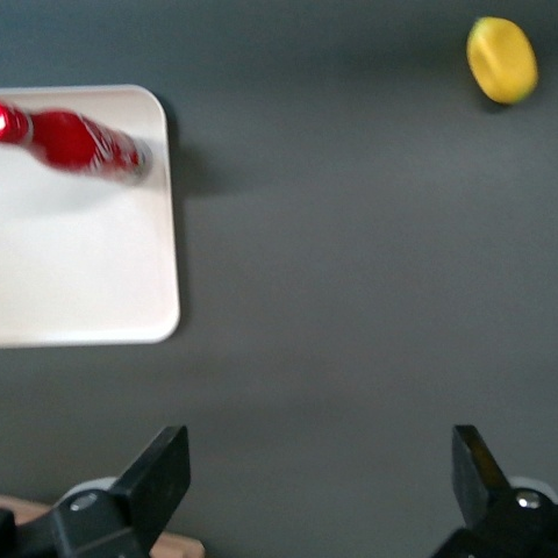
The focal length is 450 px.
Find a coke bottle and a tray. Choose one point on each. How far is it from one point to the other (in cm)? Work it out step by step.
Coke bottle: at (65, 140), depth: about 33.5 cm
Tray: at (71, 255), depth: about 47.3 cm
Difference across the image: about 11.3 cm
Depth difference = 47.3 - 33.5 = 13.8 cm
Straight-line distance = sqrt(difference across the image^2 + depth difference^2) = sqrt(11.3^2 + 13.8^2) = 17.8 cm
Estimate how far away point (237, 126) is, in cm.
46.6
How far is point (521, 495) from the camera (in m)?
0.10
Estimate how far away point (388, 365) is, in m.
0.49
